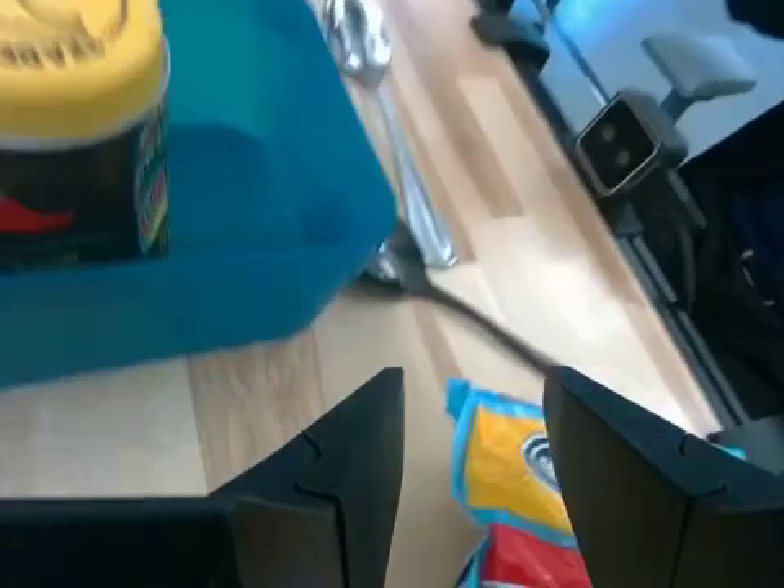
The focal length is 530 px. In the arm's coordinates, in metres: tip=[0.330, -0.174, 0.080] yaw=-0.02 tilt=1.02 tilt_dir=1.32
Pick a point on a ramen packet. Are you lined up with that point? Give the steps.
Ramen packet: at (505, 484)
Going straight down, the gripper lands at: (371, 504)
Error right in the image ≈ 0.028 m
Error up in the image ≈ -0.002 m
Image right, in the arm's axes = (cos(yaw), sin(yaw)) = (cos(-0.02), sin(-0.02)) = (1.000, -0.020)
Image up, in the arm's axes = (-sin(yaw), cos(yaw)) = (0.020, 1.000)
Move = error right × image right + error up × image up = 0.028 × (1.000, -0.020) + (-0.002) × (0.020, 1.000) = (0.028, -0.003) m
New position = tip + move = (0.330, -0.174) + (0.028, -0.003) = (0.358, -0.177) m
Length of the move = √(0.028² + (-0.003)²) = 0.028 m
Lined up (within 0.02 m)? 0.028 ≥ 0.02, so no
